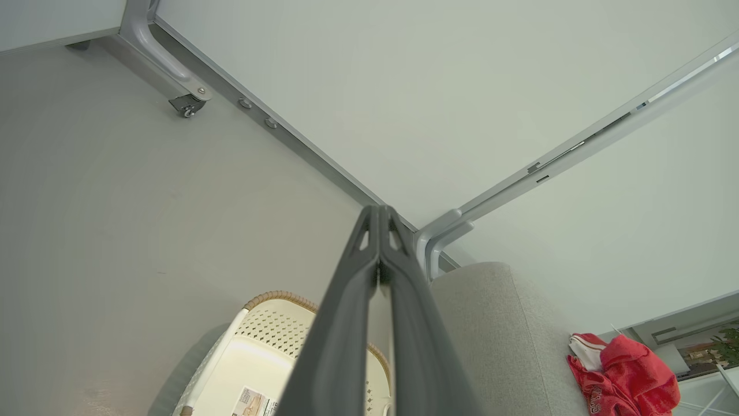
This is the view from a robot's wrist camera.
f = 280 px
(1) Is it the basket seen at column 259, row 341 or the seat seen at column 491, row 323 that's farther from the camera?
Solution: the seat
(2) What's the camera depth reading for the spot at pixel column 609, row 298?
Solution: 1068 millimetres
(3) What's the distance to the spot at pixel column 167, row 186 from the camera position?
Solution: 536 millimetres
(4) Which is the more faraway one, the spot at pixel column 536, row 247 or the spot at pixel column 432, row 40?
Solution: the spot at pixel column 536, row 247
(5) Figure out whether the spot at pixel column 427, row 209 or the spot at pixel column 454, row 88 is nearer the camera.
Solution: the spot at pixel column 454, row 88
(6) Quick one: depth of the spot at pixel column 676, row 123?
Solution: 650 millimetres
